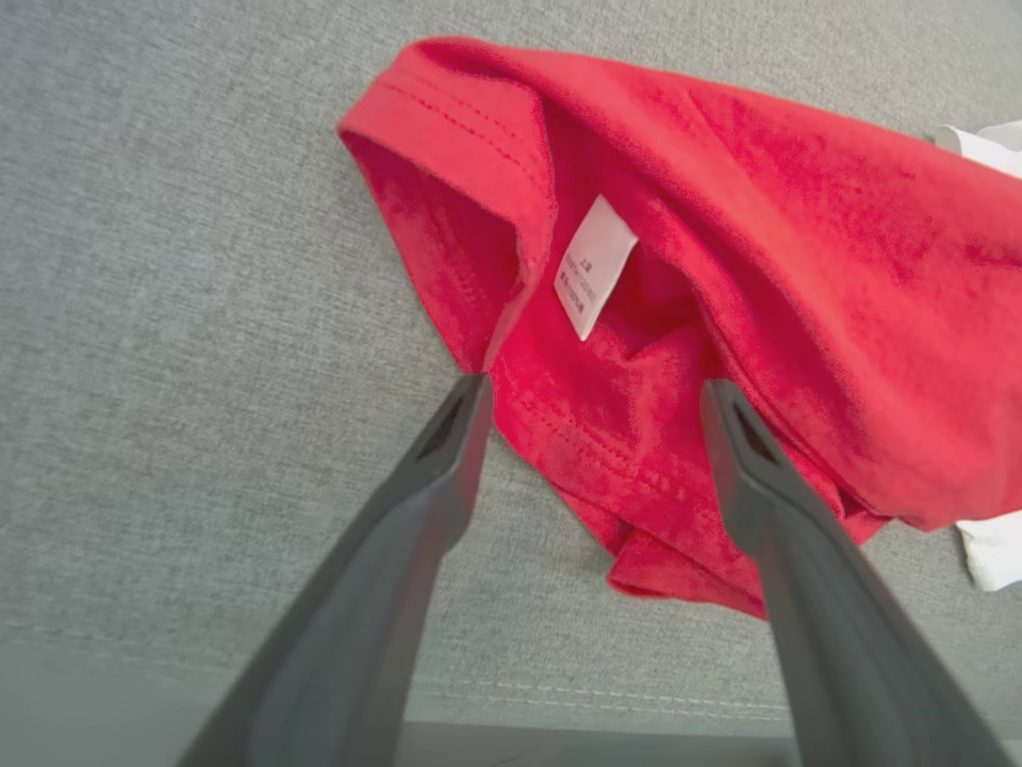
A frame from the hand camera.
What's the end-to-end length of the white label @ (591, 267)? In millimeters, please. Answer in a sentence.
Judging from the image, the white label @ (591, 267) is about 28 mm long.

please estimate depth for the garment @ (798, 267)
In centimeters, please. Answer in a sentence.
In camera coordinates, the garment @ (798, 267) has a depth of 11.7 cm.

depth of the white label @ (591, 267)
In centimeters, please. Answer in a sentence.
From where the picture was taken, the white label @ (591, 267) is about 12.8 cm away.

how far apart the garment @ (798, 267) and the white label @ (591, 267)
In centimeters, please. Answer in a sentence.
In the real scene, the garment @ (798, 267) and the white label @ (591, 267) are separated by 4.8 cm, point to point.

